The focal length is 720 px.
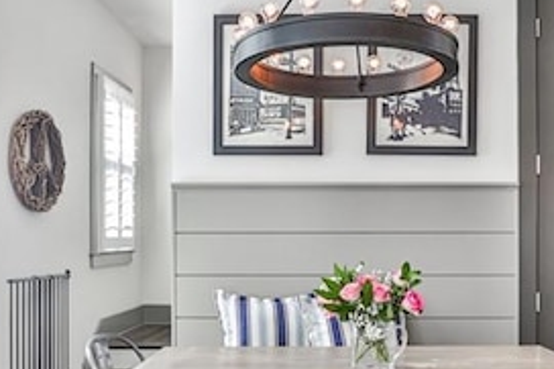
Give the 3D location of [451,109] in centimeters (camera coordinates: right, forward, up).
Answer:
(90, 368, 38)

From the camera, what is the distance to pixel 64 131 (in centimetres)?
517

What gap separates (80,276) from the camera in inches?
212

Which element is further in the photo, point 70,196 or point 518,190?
point 70,196

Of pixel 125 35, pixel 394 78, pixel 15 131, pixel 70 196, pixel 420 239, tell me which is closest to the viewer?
pixel 394 78

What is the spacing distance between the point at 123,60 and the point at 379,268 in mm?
3767

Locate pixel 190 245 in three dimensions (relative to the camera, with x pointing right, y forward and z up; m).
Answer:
(-0.44, 3.71, -0.32)

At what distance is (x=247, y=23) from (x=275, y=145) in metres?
1.39

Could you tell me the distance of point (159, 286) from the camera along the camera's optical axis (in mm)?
6804

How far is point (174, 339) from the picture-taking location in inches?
145

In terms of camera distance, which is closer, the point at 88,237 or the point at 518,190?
the point at 518,190

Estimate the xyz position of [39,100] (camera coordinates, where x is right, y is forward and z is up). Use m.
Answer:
(-1.52, 4.79, 0.53)

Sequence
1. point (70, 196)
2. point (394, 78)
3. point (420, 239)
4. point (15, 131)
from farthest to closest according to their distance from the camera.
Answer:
point (70, 196)
point (15, 131)
point (420, 239)
point (394, 78)

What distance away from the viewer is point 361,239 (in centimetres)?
367

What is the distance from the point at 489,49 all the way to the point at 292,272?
60.7 inches

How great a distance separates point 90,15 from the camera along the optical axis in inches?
228

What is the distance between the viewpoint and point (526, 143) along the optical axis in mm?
3688

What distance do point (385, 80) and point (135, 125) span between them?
173 inches

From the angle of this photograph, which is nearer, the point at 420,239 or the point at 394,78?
the point at 394,78

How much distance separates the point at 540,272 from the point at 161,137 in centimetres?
426

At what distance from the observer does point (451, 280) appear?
11.9ft

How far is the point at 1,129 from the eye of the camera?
168 inches

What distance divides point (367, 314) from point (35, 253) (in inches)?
112
